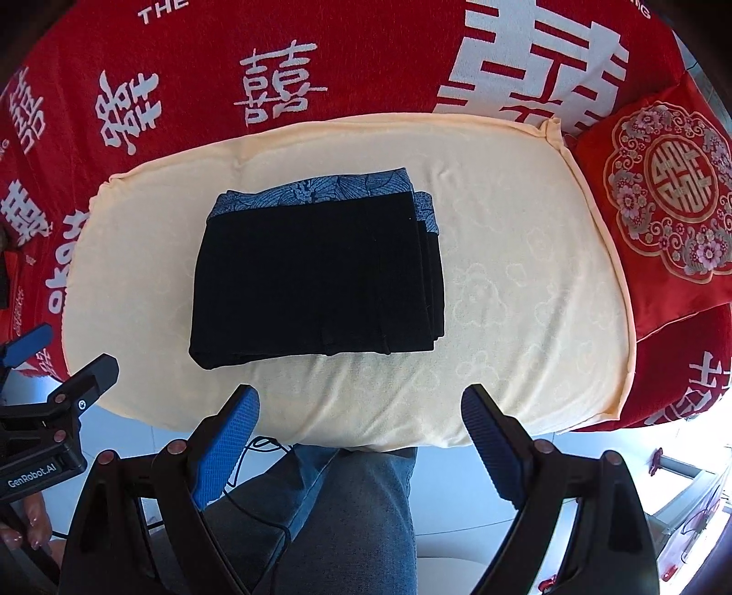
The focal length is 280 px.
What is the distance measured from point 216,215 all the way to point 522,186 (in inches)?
17.04

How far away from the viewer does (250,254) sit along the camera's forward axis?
0.29 meters

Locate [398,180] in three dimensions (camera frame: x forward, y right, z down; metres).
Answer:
(0.276, 0.041, -0.139)

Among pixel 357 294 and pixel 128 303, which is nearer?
pixel 357 294

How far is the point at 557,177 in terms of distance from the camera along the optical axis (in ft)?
1.14

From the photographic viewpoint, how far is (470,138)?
371 mm

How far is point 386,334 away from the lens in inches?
10.20

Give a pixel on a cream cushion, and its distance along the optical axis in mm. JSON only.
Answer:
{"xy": [526, 297], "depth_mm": 317}

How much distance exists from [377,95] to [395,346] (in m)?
0.38

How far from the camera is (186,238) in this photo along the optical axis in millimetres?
394

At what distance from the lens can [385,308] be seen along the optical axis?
262 mm

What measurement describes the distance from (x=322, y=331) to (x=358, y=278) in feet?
0.20

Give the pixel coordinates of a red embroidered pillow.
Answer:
[664,205]

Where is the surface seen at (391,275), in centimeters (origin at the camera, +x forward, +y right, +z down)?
(26.6, 3.0, -3.5)

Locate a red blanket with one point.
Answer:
(367, 60)

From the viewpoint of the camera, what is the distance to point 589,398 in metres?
0.30

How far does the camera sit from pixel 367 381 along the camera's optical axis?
13.00 inches

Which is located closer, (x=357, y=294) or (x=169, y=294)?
(x=357, y=294)

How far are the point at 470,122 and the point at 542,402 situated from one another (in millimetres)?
449
